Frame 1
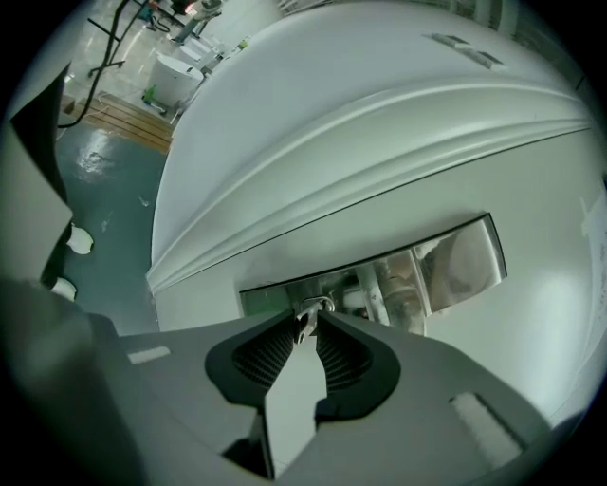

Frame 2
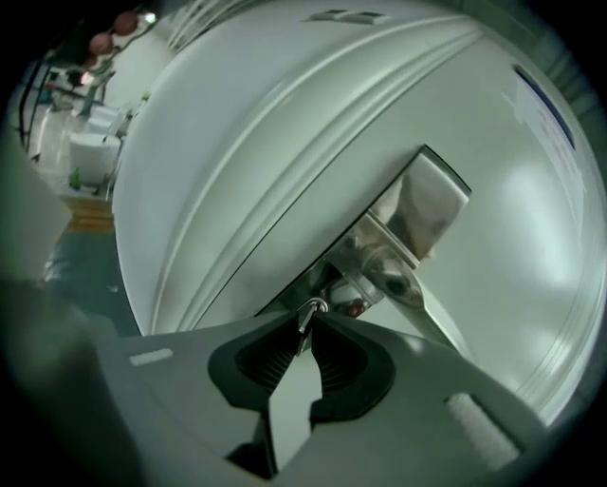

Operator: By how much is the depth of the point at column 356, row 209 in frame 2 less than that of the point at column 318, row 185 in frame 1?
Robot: 3.3 cm
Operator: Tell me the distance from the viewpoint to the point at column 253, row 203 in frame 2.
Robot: 14.8 cm
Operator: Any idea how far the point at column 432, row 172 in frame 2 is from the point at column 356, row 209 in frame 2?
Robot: 8.2 cm
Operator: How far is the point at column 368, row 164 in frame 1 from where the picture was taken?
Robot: 12.9 cm
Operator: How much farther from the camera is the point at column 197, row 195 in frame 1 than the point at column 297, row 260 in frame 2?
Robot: 12.6 cm
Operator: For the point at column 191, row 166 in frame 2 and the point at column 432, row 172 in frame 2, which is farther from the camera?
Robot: The point at column 191, row 166 in frame 2
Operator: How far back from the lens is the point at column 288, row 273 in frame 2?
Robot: 14.6 cm
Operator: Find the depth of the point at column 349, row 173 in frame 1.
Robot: 13.8 cm
